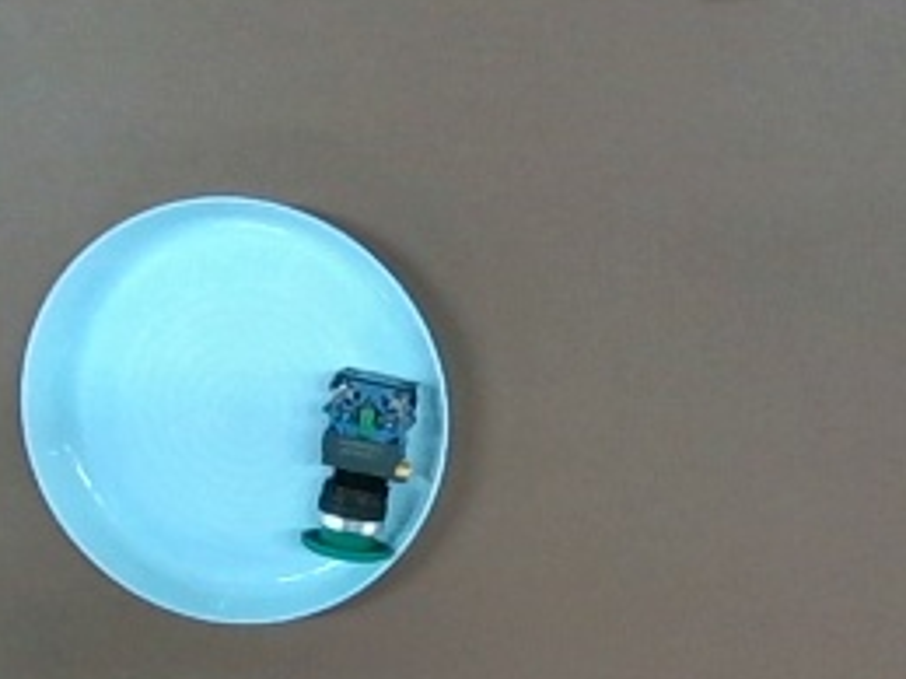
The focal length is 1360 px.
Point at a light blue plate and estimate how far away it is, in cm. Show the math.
Location: (187, 341)
Edge pixels: (236, 197), (236, 621)
Apparent size = 621 - 197 = 424 px
Real size ≈ 18.4 cm
Depth = focal length × real size / apparent size = 1360 × 18.4 / 424 = 59.0 cm
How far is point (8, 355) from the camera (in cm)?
59.7
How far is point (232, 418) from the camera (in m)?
0.595
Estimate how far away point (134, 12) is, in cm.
56.2
